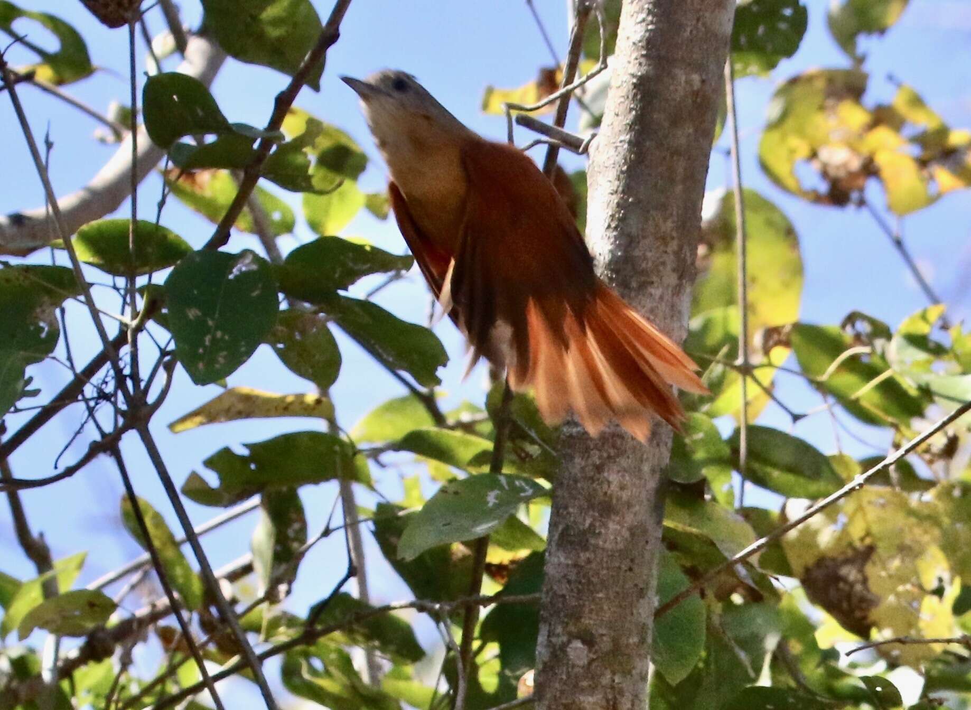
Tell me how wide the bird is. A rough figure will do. Something like 5 centimeters.
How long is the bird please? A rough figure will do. I'd guess 14 centimeters.
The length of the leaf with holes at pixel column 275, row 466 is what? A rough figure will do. 5 centimeters, roughly.
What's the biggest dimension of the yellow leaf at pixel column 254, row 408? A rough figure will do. 5 centimeters.
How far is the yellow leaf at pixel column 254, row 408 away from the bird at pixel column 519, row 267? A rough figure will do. Straight line: 9 centimeters.
